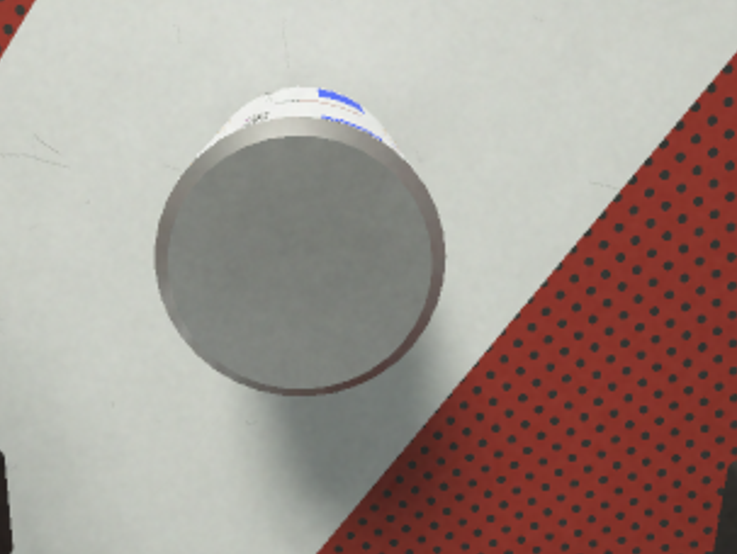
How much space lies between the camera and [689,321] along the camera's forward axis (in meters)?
0.335

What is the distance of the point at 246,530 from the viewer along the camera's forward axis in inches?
13.79

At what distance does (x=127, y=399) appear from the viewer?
32.9cm

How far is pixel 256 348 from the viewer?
208 millimetres

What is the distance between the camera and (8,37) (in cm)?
28.4

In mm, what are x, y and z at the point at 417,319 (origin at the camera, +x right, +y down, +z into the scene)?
(12, 11, 209)

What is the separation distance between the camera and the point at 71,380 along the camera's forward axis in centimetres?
32.5

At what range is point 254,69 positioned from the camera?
29.3 cm

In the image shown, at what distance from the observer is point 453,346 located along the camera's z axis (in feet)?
1.086
